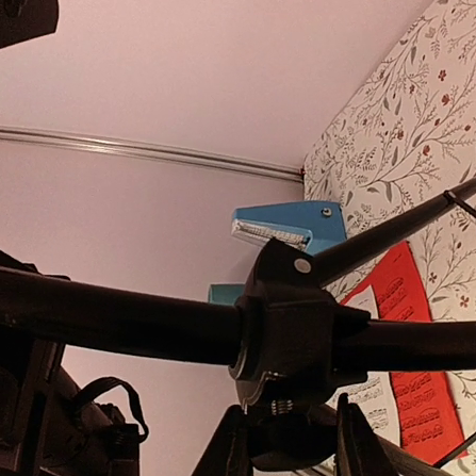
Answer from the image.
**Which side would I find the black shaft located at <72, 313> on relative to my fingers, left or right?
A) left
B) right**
A

